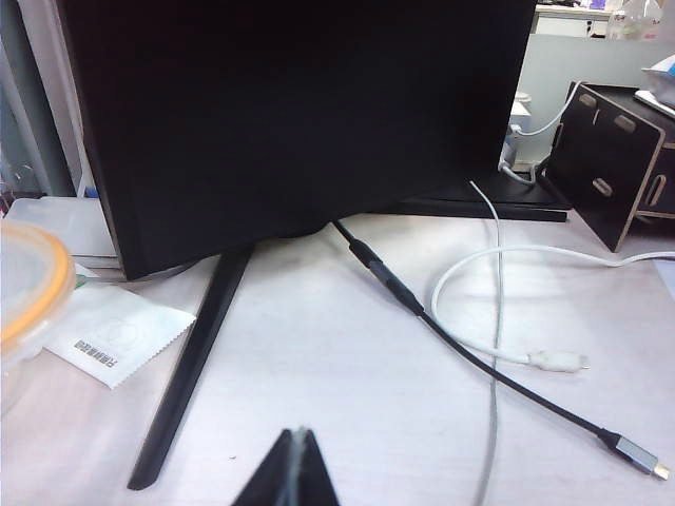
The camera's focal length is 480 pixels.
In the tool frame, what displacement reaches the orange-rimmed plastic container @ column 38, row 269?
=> Left: 158 mm / down: 54 mm / forward: 157 mm.
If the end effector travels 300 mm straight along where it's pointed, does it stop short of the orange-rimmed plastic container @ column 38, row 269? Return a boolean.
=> False
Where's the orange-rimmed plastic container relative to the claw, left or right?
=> Left.
